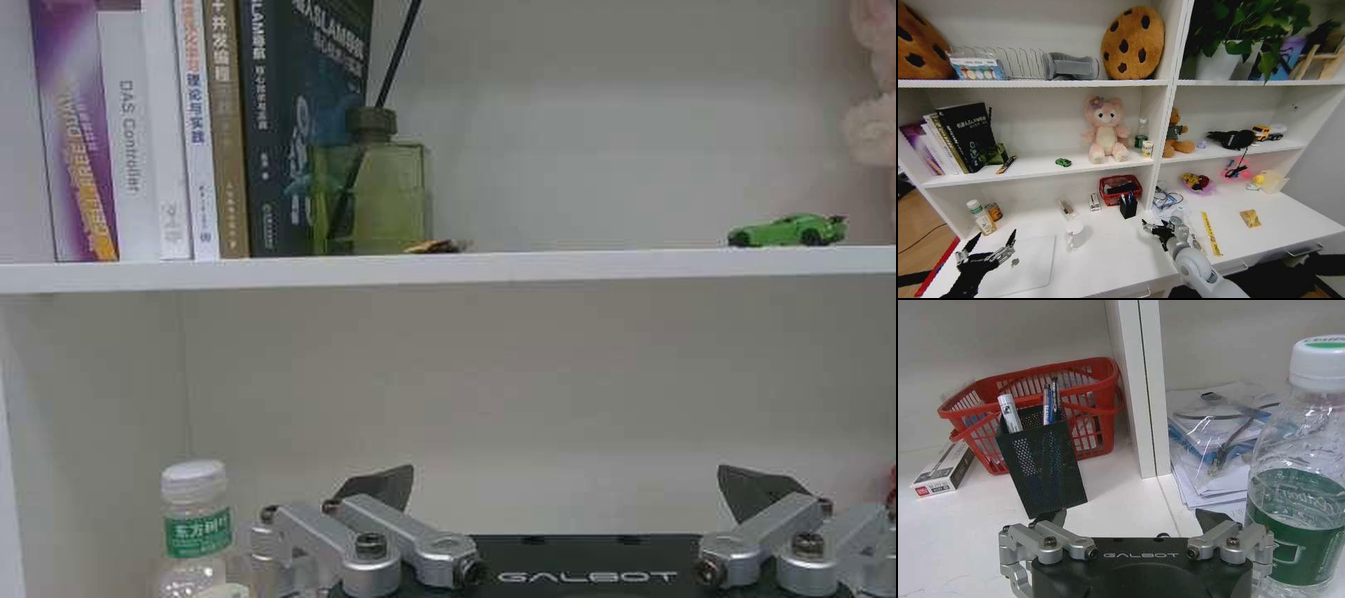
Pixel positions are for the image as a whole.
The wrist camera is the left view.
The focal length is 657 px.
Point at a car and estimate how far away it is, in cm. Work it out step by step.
Pixel: (788, 230)
Edge pixels: (733, 230), (846, 230)
Span in pixels = 846 - 733 = 113 px
True span: about 7.9 cm
Depth = focal length * true span / span in pixels = 657 * 7.9 / 113 = 45.9 cm
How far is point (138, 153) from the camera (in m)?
0.45
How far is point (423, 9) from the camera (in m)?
0.62
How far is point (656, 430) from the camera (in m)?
0.69
